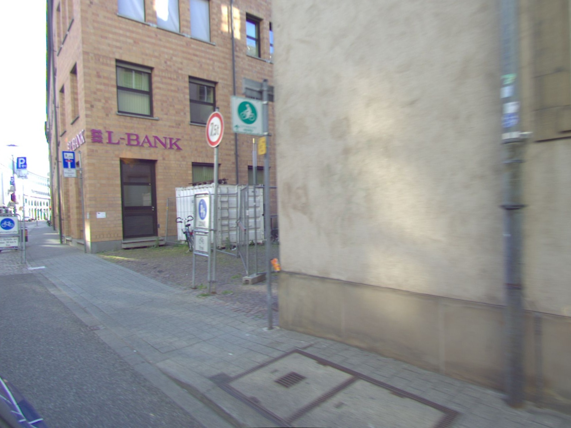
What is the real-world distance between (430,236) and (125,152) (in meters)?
13.6

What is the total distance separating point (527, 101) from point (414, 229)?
1.24 meters

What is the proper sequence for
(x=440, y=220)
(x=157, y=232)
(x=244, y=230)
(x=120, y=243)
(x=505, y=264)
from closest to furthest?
(x=505, y=264) → (x=440, y=220) → (x=244, y=230) → (x=120, y=243) → (x=157, y=232)

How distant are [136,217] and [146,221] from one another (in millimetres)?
431

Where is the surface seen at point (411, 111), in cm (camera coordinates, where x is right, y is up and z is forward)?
(108, 86, 306)

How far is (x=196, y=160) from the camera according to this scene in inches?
628

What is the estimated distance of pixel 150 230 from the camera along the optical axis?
15.0 meters

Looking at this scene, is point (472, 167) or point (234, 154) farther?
point (234, 154)

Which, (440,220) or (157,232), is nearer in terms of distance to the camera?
(440,220)

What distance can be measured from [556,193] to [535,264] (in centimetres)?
48

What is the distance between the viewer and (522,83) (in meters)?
2.36

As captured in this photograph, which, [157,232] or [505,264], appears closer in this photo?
[505,264]

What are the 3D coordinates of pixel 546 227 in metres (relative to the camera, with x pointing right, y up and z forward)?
(1.77, -0.09, 2.39)

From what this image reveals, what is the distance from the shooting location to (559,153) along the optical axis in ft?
7.62

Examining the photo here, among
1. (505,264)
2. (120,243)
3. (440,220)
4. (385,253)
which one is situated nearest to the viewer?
(505,264)

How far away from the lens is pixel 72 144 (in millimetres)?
15477

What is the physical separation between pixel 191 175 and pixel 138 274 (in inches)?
292

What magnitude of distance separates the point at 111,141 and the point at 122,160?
0.76 meters

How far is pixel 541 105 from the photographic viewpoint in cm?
238

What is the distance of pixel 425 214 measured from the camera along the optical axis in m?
3.00

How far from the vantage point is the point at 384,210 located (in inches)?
130

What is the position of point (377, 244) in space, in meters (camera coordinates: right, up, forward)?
(0.87, -0.28, 3.36)

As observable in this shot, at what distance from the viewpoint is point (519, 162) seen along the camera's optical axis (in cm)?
244
